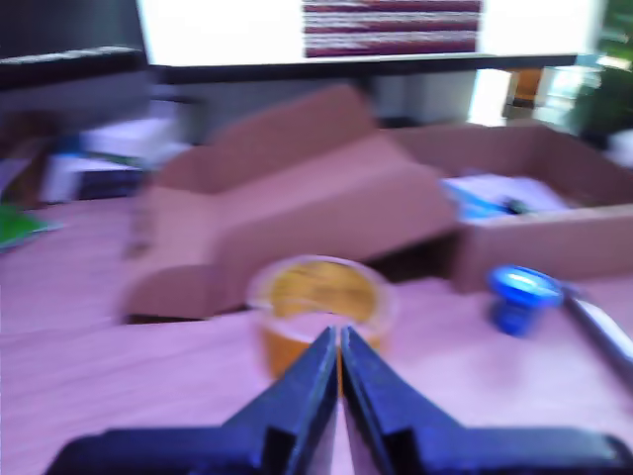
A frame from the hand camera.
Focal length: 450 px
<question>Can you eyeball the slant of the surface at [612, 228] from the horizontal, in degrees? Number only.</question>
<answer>87</answer>
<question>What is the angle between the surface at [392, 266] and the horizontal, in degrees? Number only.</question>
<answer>0</answer>
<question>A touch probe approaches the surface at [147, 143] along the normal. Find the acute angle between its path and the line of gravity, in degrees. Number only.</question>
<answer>88</answer>
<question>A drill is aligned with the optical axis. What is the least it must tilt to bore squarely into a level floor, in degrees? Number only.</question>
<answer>57</answer>
